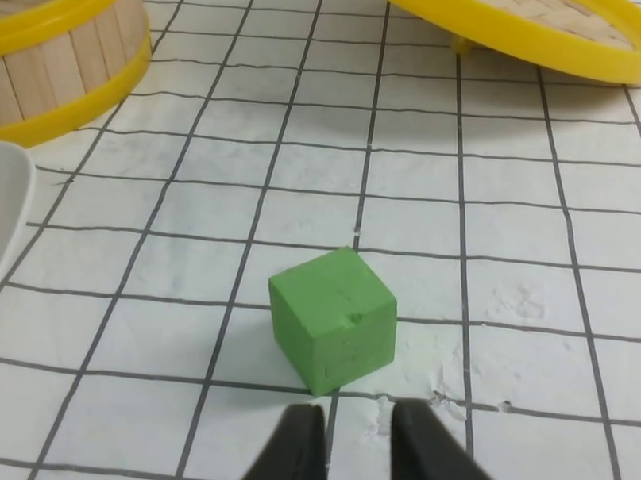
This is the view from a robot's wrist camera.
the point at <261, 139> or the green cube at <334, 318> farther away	the point at <261, 139>
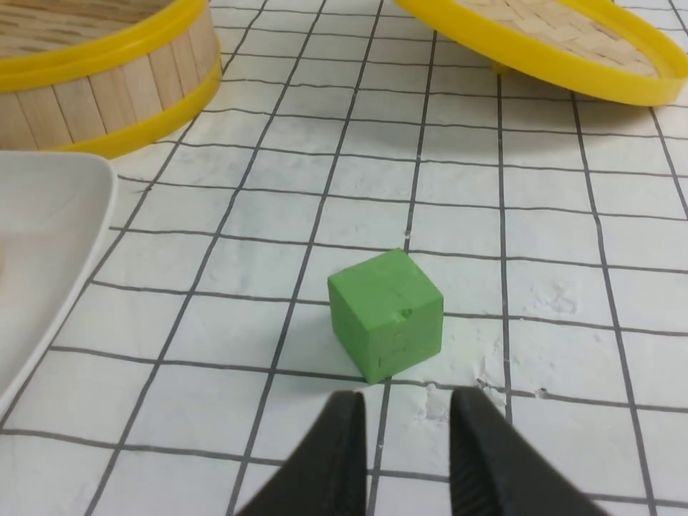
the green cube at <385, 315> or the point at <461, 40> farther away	the point at <461, 40>
